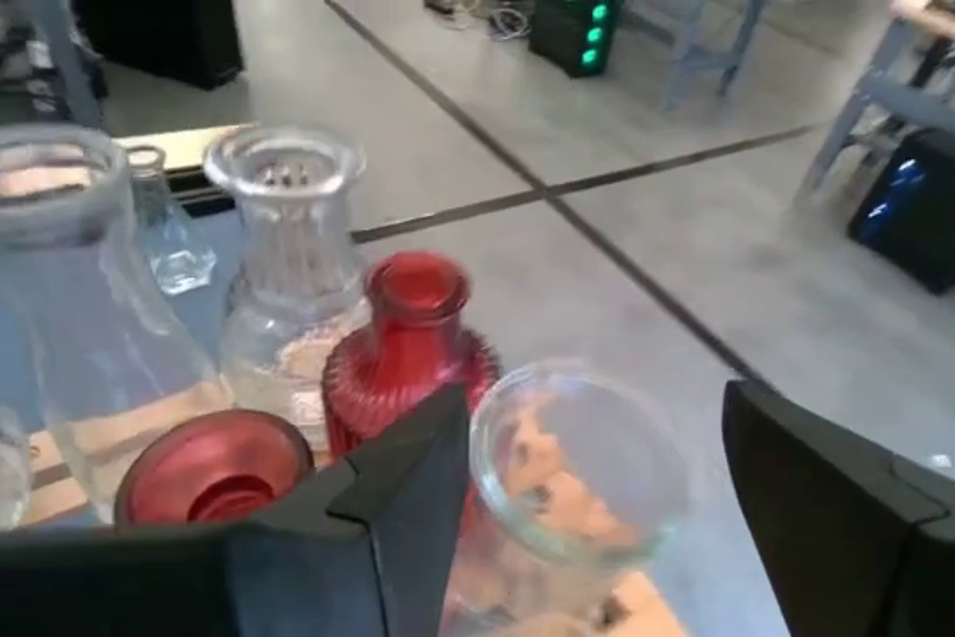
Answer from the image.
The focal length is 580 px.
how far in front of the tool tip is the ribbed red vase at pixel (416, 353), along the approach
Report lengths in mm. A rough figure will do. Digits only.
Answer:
59
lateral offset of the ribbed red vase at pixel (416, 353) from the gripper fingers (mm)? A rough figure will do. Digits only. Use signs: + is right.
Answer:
-45
